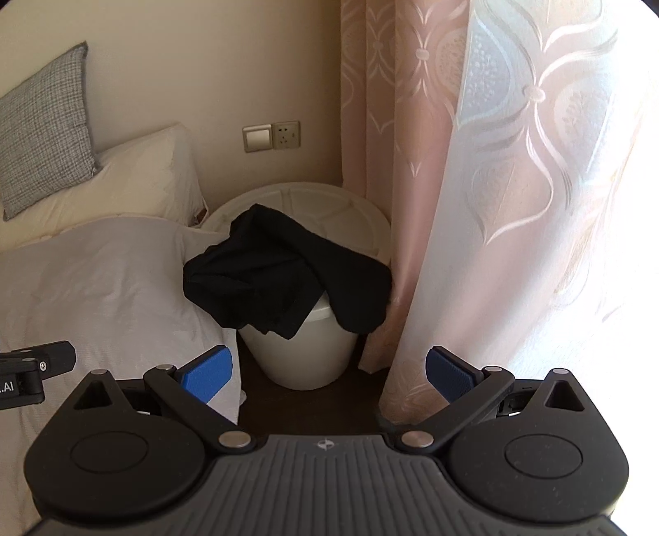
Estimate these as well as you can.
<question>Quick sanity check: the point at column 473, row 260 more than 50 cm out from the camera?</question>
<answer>no</answer>
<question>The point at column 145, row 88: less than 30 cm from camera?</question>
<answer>no</answer>
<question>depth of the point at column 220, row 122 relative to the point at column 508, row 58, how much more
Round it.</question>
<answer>approx. 54 cm</answer>
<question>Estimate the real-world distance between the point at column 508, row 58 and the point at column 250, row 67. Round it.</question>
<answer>approx. 69 cm</answer>
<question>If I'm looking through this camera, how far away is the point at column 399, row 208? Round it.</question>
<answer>approx. 56 cm</answer>
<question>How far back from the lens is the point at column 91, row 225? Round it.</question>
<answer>approx. 57 cm</answer>
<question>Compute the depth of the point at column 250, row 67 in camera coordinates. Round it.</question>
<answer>approx. 65 cm</answer>
